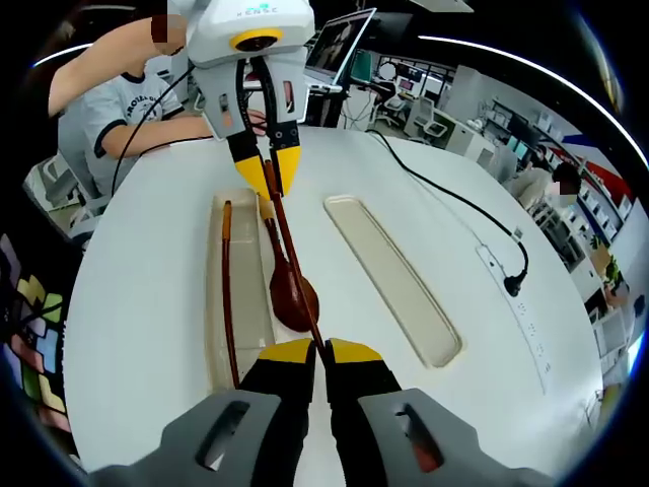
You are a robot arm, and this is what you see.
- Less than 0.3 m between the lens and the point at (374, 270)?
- Yep
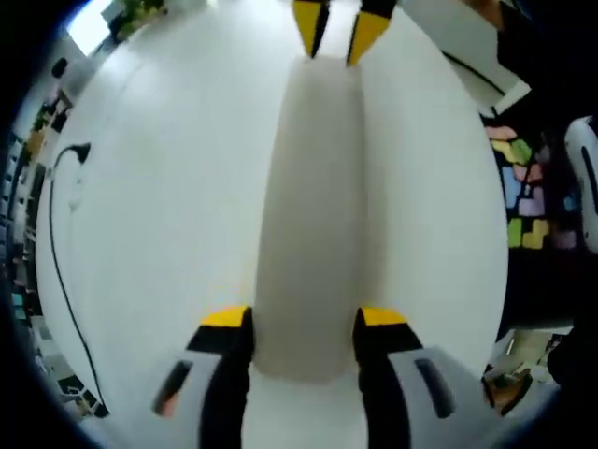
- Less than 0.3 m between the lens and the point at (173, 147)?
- Yep
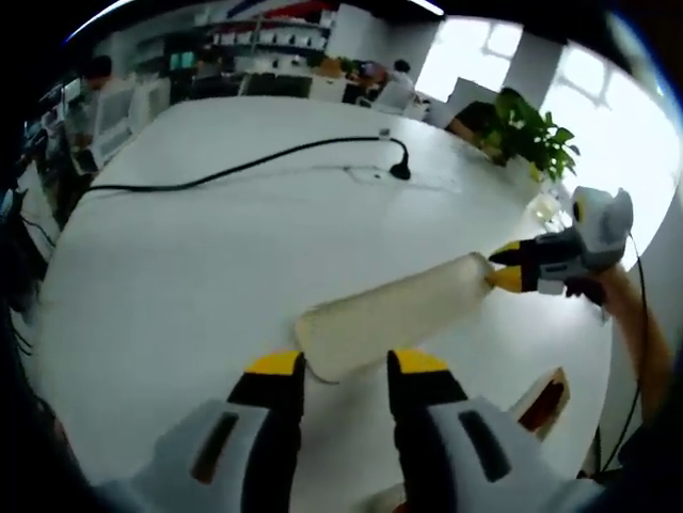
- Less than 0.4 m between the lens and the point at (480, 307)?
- Yep
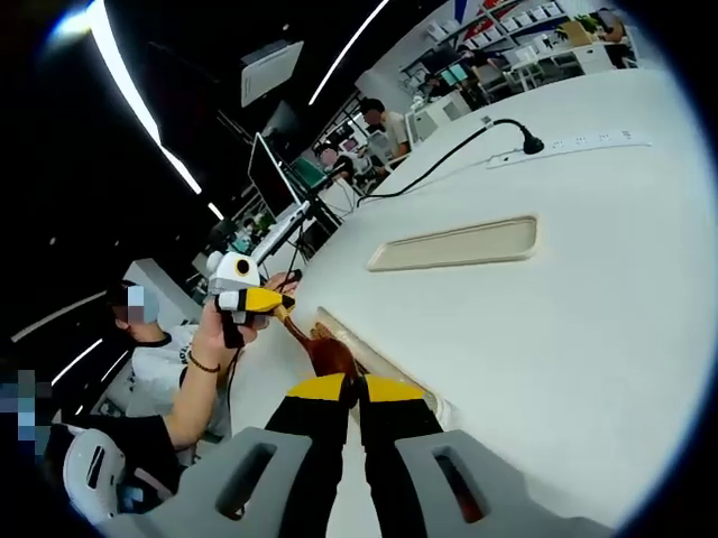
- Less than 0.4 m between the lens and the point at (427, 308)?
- Yep
